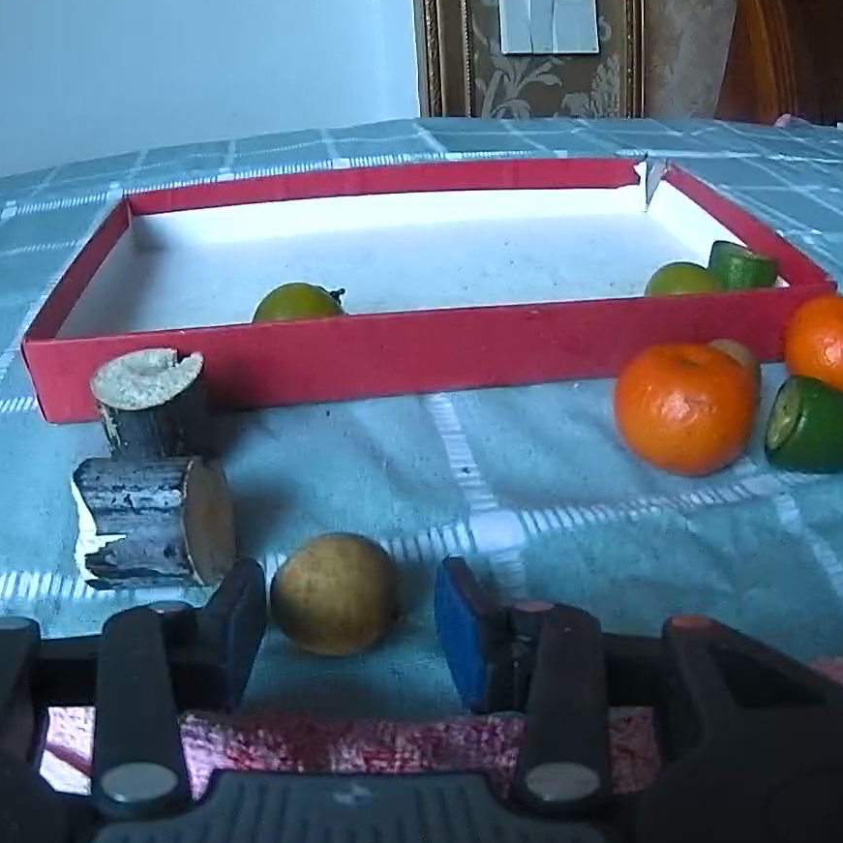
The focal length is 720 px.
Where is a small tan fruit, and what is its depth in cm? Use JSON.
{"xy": [332, 592], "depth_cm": 14.7}
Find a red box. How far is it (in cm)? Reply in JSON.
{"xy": [477, 234], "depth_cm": 38.6}
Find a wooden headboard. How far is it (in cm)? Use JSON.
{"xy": [837, 38], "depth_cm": 108.4}
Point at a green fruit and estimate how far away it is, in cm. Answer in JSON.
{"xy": [816, 427], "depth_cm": 18.8}
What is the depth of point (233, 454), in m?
0.23
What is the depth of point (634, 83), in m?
1.01
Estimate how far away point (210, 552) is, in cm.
17.9
